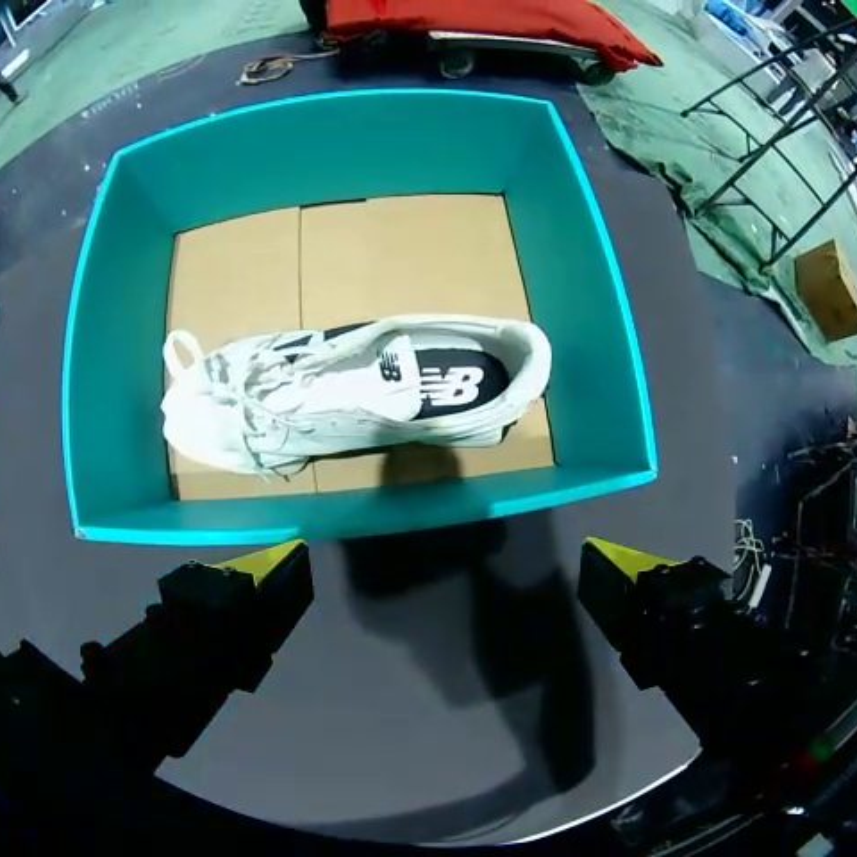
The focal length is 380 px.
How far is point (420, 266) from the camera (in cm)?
33.3
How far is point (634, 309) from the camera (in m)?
0.379
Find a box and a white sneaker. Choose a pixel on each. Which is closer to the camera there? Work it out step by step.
Box: pixel (363, 159), depth ~ 27.4 cm
White sneaker: pixel (261, 406), depth ~ 21.8 cm
Compare the depths: 21.8 < 27.4
Answer: white sneaker
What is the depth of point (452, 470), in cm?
31.5
